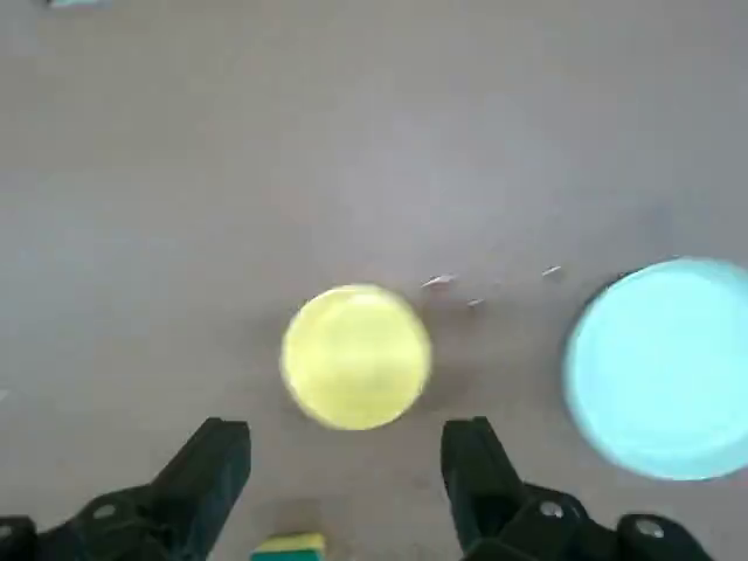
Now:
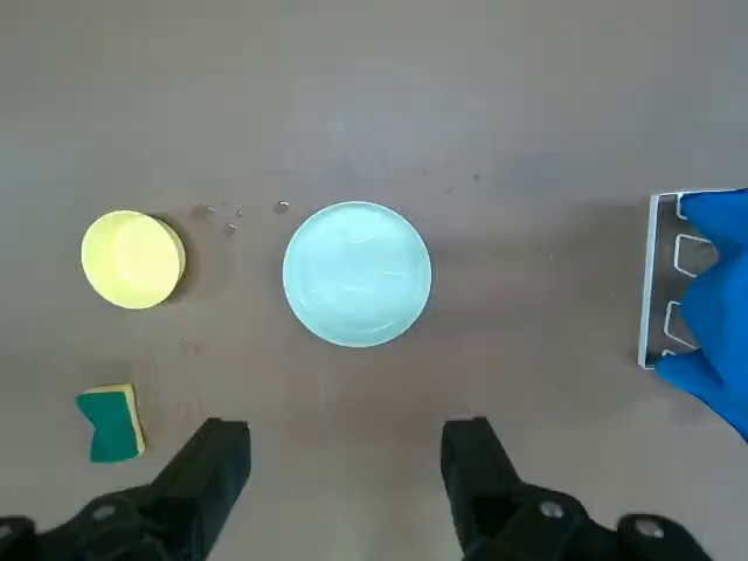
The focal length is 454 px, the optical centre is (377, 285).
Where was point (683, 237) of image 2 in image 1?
out of view
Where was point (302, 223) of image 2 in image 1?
[590, 296]
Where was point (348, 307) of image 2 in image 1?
[664, 419]
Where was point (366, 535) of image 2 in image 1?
out of view
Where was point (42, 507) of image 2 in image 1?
out of view
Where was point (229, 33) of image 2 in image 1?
[489, 44]
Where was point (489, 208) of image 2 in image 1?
out of view
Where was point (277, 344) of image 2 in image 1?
[548, 476]
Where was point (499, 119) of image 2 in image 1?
out of view
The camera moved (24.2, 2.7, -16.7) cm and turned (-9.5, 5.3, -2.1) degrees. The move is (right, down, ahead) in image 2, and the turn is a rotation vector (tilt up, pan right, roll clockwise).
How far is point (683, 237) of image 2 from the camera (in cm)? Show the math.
Same point in image 1: out of view, so can't triangulate
Estimated depth: about 55.1 cm
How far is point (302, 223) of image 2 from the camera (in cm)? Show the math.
Same point in image 1: (590, 296)
Lens distortion: small
With the camera's turn undone = (590, 296) rotated by (9.5, -5.3, 2.1) degrees = (543, 228)
Parallax in x = 543 - 302 = 241 px
Pixels from centre = 543 - 377 = 166 px
Depth = (focal length * move right - pixels from centre * move ahead) / parallax = (454 * 24.2 - 166 * (-16.7)) / 241 = (10986.8 - (-2772.2)) / 241 = 13759 / 241 = 57.1 cm
